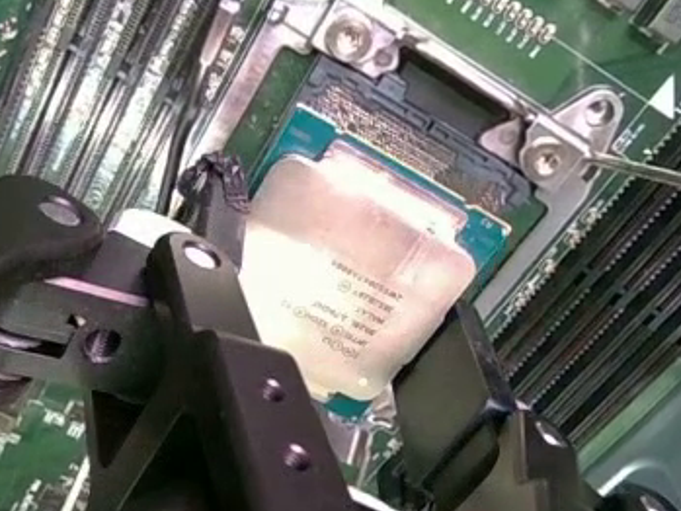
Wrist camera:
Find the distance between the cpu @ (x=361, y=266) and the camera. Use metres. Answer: 0.142m, roughly.
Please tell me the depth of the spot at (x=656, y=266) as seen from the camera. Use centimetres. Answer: Around 17.9cm.
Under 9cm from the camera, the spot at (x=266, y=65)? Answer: no
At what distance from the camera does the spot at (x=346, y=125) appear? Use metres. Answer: 0.157m.
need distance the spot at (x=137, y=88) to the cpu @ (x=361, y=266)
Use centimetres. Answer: About 5.8cm, straight-line.
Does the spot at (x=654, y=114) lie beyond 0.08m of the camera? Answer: yes
